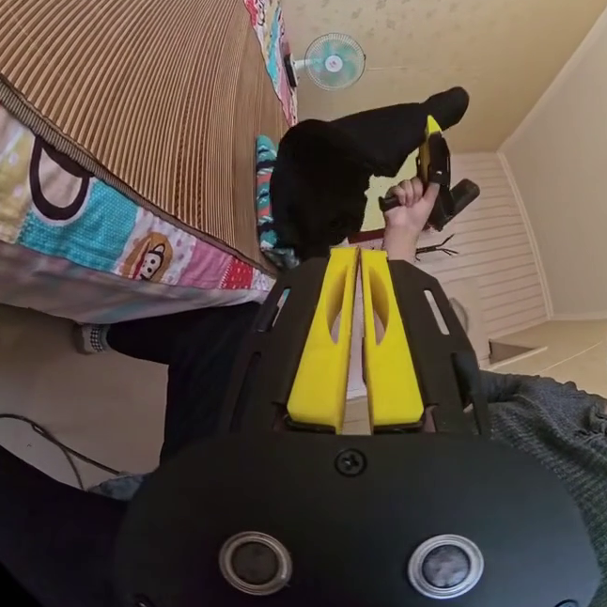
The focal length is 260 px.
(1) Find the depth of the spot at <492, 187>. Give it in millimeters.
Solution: 2626 millimeters.
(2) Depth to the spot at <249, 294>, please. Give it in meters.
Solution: 0.612 meters.
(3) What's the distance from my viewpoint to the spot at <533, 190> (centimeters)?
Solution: 224.0 centimeters.
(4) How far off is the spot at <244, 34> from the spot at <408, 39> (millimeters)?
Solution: 1583 millimeters.
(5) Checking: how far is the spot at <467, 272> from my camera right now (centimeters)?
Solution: 271.0 centimeters.
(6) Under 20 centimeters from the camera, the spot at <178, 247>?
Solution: No.
